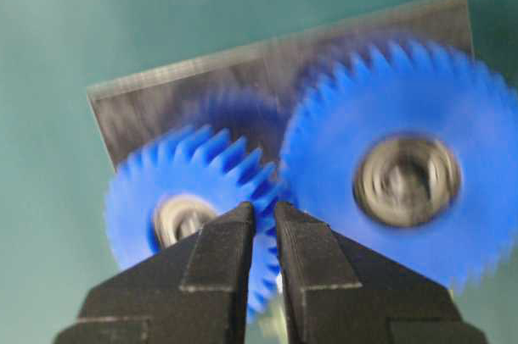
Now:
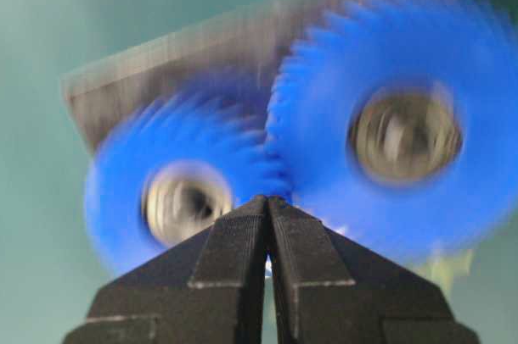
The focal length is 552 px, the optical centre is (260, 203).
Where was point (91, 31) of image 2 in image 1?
[121, 39]
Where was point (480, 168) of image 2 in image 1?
[475, 220]
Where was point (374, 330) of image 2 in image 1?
on the gripper
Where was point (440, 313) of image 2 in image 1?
on the gripper
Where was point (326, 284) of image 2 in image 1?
on the gripper
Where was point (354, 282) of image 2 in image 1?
on the gripper
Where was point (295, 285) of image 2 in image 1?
on the gripper
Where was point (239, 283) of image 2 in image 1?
on the gripper
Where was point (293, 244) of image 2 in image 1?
on the gripper
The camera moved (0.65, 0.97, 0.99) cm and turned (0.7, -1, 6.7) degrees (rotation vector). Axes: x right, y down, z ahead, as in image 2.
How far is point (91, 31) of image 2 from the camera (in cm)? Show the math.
Match in image 1: (121, 39)
Lens distortion: small
Corrected for the turn = (121, 39) rotated by (-0.7, 1, -6.7) degrees = (114, 64)
Disparity in y = 64 − 31 = 33 px
Pixels from centre = 64 − 203 = -139 px
Depth = (focal length × move down − pixels from centre × move ahead) ÷ disparity = (552 × 0.97 − (-139) × 0.99) ÷ 33 = (535.44 − (-137.61)) ÷ 33 = 673.05 ÷ 33 = 20.4 cm
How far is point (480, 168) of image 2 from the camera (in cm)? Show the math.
Match in image 1: (475, 220)
Lens distortion: small
Corrected for the turn = (475, 220) rotated by (-0.7, 1, -6.7) degrees = (487, 201)
Disparity in y = 201 − 168 = 33 px
Pixels from centre = 201 − 203 = -2 px
Depth = (focal length × move down − pixels from centre × move ahead) ÷ disparity = (552 × 0.97 − (-2) × 0.99) ÷ 33 = (535.44 − (-1.98)) ÷ 33 = 537.42 ÷ 33 = 16.3 cm
